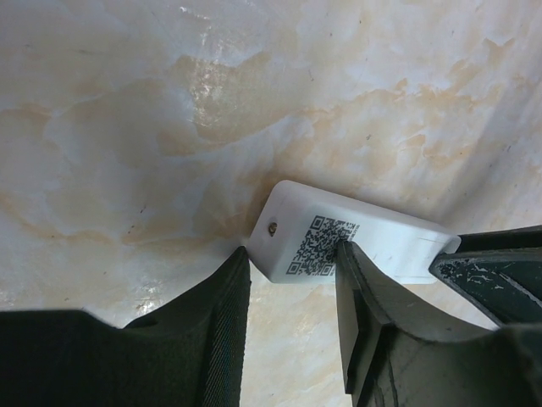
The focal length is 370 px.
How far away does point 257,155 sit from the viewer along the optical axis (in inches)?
5.23

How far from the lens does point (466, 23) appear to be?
156 mm

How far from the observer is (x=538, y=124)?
244mm

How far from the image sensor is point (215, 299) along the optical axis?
0.301 feet

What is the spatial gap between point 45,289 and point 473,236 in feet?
0.714

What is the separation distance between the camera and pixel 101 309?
0.428ft

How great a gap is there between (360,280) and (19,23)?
0.107 m

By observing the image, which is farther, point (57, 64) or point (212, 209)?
point (212, 209)

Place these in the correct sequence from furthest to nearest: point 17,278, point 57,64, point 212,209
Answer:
point 212,209 > point 17,278 > point 57,64

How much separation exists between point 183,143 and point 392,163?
106 mm

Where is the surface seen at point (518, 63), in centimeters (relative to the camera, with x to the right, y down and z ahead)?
(13.9, -7.9, 19.3)

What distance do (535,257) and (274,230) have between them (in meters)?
0.146

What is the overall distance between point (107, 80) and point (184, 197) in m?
0.043

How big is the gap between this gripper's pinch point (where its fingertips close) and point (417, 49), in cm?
9.8

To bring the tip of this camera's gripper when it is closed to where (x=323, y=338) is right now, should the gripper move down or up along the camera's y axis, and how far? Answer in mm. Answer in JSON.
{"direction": "down", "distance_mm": 65}

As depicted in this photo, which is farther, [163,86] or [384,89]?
[384,89]

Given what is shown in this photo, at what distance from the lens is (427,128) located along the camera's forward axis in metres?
0.178

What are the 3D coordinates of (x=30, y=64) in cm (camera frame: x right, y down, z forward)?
(-5.5, -3.2, 8.8)

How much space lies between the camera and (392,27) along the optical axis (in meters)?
0.136

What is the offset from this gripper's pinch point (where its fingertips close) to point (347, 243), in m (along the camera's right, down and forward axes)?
(0.021, -0.003, 0.001)

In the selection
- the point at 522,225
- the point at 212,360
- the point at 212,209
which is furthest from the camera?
the point at 522,225

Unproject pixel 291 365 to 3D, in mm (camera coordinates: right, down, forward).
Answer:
(13, 98, 221)

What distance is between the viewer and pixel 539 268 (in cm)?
18.3

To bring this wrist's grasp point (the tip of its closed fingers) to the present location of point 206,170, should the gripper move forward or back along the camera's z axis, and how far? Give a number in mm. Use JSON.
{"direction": "back", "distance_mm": 24}

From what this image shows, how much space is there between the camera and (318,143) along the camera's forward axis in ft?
0.476

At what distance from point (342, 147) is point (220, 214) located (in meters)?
0.058

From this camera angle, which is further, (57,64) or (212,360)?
(57,64)
